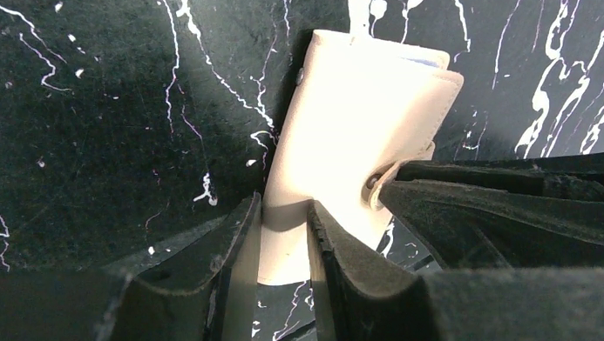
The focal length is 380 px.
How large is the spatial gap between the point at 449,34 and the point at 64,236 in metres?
0.167

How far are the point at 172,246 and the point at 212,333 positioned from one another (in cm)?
9.0

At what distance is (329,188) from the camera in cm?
15.4

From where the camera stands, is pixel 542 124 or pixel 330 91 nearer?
pixel 330 91

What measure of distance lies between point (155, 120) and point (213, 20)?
0.035 meters

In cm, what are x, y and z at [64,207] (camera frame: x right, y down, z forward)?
(-7.4, 1.2, 11.4)

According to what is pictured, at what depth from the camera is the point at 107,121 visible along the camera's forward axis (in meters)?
0.107

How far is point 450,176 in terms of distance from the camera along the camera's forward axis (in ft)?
0.486

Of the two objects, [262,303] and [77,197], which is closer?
[77,197]

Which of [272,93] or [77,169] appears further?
[272,93]

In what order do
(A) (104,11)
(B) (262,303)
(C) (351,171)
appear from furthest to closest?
(B) (262,303) > (C) (351,171) > (A) (104,11)

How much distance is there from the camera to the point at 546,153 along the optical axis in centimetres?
29.0

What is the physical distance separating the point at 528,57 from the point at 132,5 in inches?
7.90

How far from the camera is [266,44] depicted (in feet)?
0.394

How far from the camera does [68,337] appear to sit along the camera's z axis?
0.030 metres

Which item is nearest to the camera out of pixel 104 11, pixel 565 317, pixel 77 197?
pixel 565 317

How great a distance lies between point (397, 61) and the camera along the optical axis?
14.0 cm

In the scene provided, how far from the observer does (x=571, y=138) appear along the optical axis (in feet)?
0.982

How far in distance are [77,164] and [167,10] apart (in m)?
0.053

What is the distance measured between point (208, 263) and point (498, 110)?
19.8cm

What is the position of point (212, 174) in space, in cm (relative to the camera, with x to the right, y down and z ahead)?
(-3.3, 0.1, 13.7)

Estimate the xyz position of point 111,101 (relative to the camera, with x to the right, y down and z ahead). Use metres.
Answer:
(-0.054, -0.020, 0.104)

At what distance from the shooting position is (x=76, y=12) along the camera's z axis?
0.088 m
